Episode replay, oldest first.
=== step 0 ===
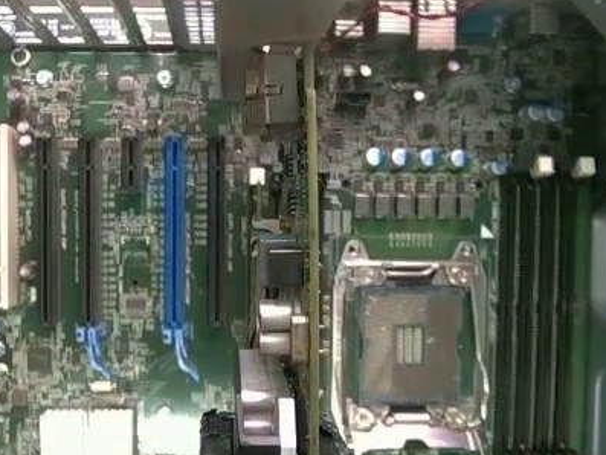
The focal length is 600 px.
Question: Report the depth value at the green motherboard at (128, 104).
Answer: Roughly 0.284 m.

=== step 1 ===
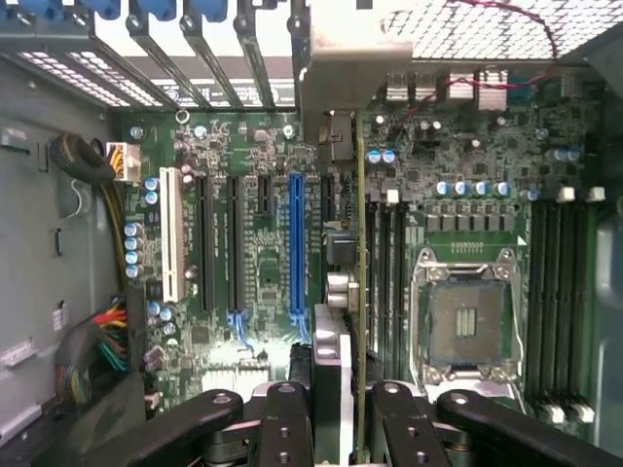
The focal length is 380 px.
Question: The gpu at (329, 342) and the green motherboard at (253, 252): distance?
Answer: Somewhere around 0.148 m.

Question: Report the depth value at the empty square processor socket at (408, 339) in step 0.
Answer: Approximately 0.301 m.

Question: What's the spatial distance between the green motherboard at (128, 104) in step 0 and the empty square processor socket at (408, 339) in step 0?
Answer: I'd say 0.178 m.

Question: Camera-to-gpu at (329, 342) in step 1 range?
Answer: Somewhere near 0.117 m.

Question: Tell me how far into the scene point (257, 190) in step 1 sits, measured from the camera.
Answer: That's 0.254 m.

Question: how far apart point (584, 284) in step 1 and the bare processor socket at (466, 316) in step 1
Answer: Roughly 0.084 m.

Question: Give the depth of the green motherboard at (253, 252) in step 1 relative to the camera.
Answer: That's 0.257 m.

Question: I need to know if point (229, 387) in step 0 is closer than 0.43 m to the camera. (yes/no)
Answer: Yes

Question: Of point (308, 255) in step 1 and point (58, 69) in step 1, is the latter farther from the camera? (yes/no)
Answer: No

